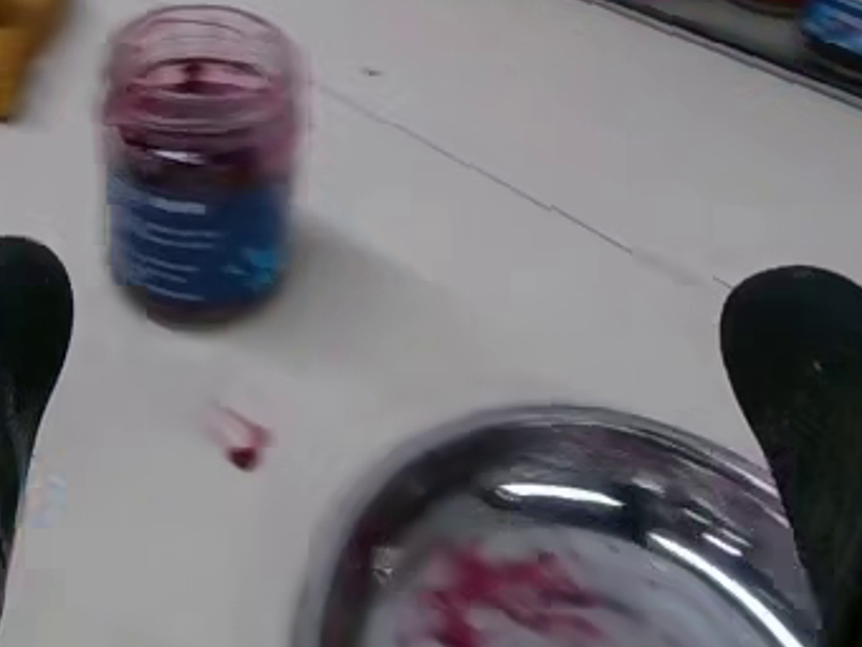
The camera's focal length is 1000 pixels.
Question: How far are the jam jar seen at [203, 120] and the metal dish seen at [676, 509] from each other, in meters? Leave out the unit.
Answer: 0.152

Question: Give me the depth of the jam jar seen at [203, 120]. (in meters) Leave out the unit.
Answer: 0.253

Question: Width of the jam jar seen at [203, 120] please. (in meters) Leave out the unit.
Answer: 0.050

